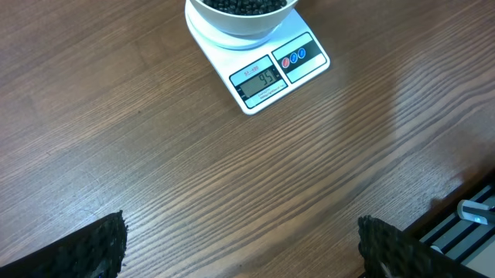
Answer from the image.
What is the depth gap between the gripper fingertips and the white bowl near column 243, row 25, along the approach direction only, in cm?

25.2 cm

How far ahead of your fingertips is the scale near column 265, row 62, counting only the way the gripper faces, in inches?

11.6 in

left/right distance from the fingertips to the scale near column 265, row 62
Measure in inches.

Right 1.0 in

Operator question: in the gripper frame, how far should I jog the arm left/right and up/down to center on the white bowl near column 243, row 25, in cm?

Left 0.6 cm, up 6.3 cm

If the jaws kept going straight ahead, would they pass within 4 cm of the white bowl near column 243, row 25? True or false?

False

